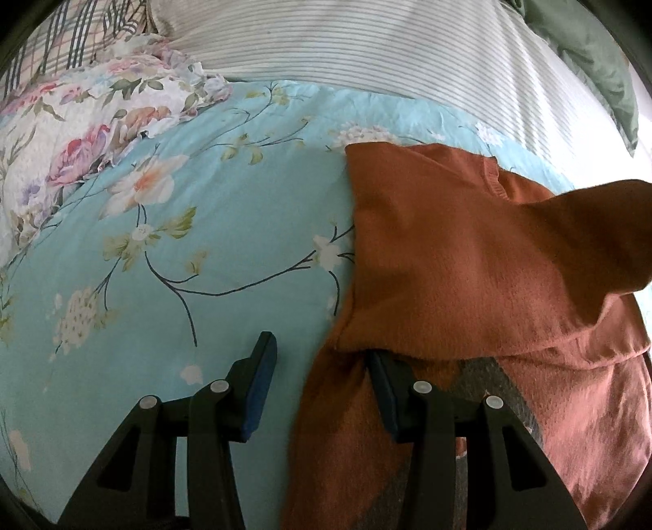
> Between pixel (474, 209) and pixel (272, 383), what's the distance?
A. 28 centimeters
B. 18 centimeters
B
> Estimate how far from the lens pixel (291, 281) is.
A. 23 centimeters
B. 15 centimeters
B
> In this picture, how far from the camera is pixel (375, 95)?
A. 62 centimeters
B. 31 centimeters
B
